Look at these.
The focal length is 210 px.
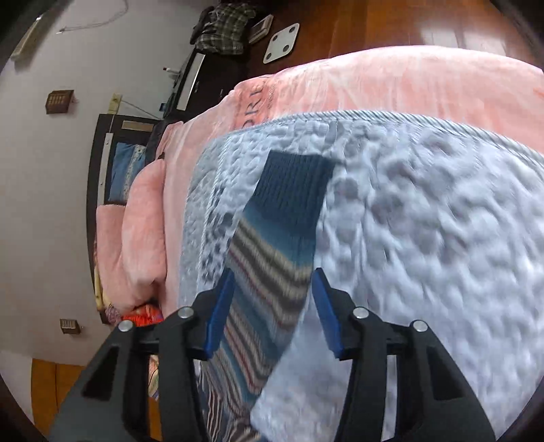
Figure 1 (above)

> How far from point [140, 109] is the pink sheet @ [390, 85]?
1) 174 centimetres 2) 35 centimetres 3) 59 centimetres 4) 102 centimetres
1
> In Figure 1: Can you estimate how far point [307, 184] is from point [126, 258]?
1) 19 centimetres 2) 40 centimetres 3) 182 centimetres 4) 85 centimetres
4
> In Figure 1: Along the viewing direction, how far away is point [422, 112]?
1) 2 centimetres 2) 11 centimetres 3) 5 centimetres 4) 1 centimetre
2
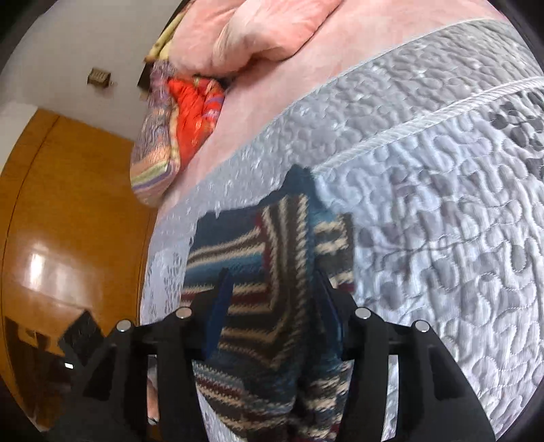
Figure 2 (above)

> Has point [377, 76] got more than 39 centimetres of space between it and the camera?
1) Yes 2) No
2
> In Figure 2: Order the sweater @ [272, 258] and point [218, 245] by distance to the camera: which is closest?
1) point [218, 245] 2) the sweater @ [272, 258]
2
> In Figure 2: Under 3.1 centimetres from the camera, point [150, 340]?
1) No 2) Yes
1
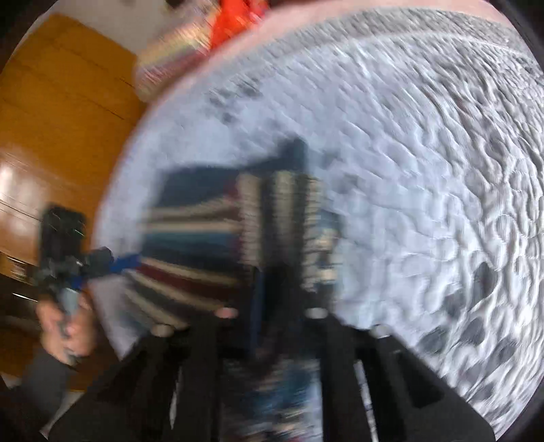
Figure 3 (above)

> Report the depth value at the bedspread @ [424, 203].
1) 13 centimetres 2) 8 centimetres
1
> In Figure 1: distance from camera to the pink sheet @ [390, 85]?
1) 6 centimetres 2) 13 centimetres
2
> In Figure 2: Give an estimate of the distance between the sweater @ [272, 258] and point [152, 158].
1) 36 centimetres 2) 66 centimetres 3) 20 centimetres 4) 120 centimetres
2
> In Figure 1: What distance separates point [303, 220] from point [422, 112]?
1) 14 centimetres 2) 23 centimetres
1
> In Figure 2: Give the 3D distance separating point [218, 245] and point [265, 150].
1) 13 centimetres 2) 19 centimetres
2
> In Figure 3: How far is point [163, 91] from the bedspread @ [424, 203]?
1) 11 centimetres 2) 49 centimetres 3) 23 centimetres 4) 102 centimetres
4
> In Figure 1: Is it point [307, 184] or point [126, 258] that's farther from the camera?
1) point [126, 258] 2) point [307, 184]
1
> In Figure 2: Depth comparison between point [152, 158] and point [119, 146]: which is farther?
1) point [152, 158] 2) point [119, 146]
2
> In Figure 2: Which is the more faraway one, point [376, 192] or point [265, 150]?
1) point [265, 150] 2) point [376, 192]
1
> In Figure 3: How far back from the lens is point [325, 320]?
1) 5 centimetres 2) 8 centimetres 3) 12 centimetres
2
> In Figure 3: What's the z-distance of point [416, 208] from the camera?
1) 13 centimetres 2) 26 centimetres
1
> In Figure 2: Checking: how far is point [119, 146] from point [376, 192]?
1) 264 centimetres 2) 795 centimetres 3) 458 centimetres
1
